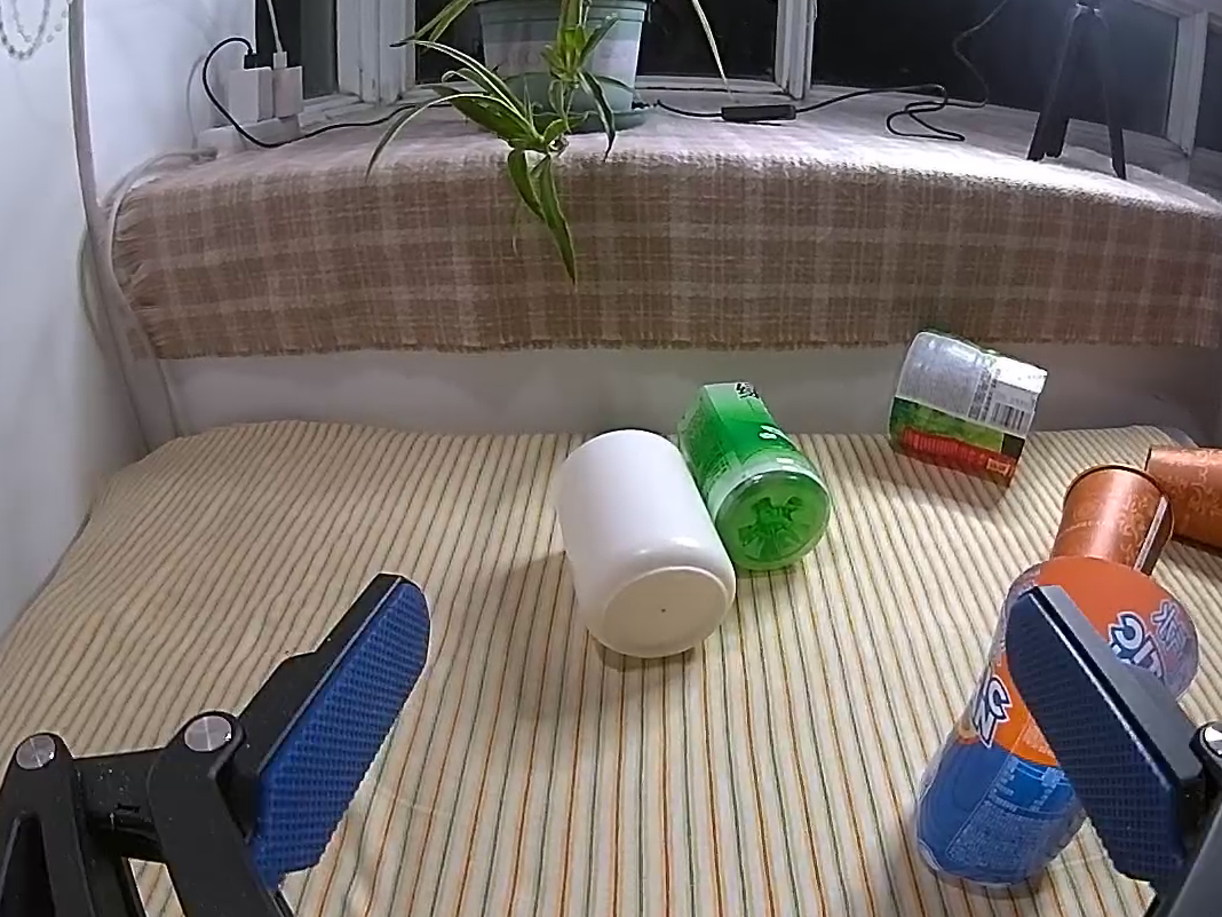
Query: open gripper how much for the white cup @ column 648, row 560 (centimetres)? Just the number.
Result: 6.7
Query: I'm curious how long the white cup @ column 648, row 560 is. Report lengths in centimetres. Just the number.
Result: 11.3
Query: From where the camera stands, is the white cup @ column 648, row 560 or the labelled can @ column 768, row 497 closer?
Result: white cup
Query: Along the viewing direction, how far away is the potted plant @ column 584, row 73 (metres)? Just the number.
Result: 0.376
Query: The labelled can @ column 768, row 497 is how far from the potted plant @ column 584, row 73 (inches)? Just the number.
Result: 10.2
